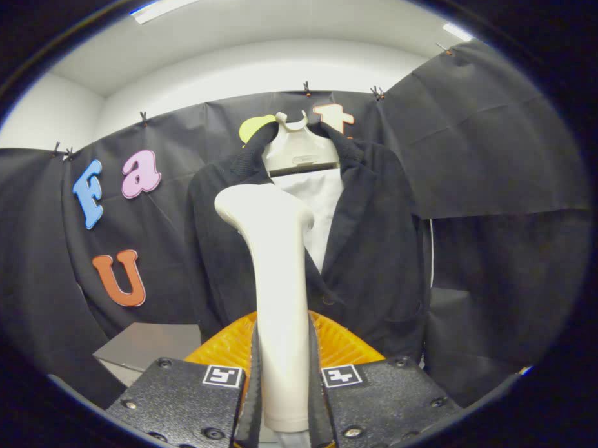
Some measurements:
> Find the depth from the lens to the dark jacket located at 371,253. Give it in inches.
Somewhere near 12.7 in.
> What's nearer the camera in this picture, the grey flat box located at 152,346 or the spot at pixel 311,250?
Going with the spot at pixel 311,250.
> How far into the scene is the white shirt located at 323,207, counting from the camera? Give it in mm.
Maybe 331 mm.
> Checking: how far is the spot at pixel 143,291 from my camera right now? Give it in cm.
Roughly 61.9 cm from the viewpoint.
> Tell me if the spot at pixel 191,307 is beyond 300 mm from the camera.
yes
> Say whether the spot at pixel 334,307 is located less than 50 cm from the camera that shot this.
yes
